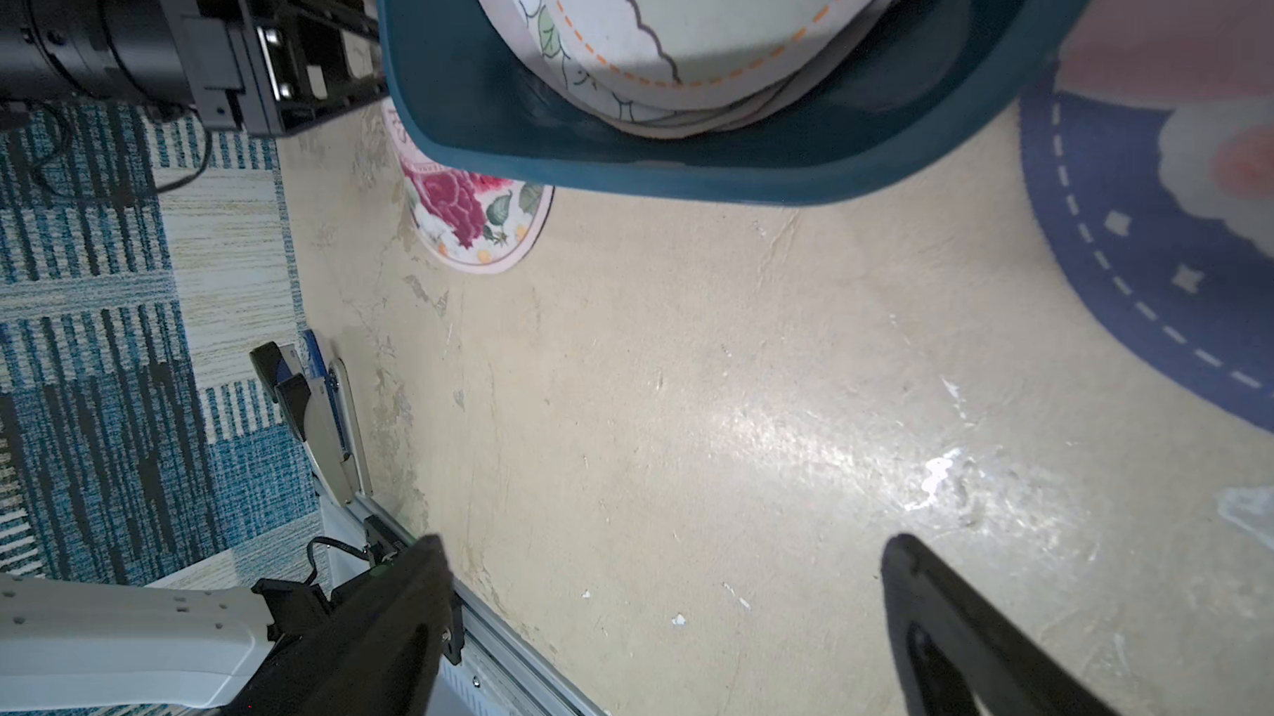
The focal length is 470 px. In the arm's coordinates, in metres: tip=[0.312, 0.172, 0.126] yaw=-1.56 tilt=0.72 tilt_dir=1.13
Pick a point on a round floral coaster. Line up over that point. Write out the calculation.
Round floral coaster: pixel (480, 216)
Going straight down, the gripper lands at: (852, 398)
Offset right in the picture ≈ -0.251 m
Offset up in the picture ≈ 0.063 m
Picture right, in the arm's axes = (cos(yaw), sin(yaw)) = (cos(-1.56), sin(-1.56)) = (0.011, -1.000)
Picture up, in the arm's axes = (-sin(yaw), cos(yaw)) = (1.000, 0.011)
Move = offset right × picture right + offset up × picture up = -0.251 × (0.011, -1.000) + 0.063 × (1.000, 0.011) = (0.060, 0.252) m
New position = tip + move = (0.312, 0.172) + (0.060, 0.252) = (0.372, 0.424) m
Length of the move = √(0.060² + 0.252²) = 0.259 m
Already lined up (within 0.02 m)? 0.259 ≥ 0.02, so no
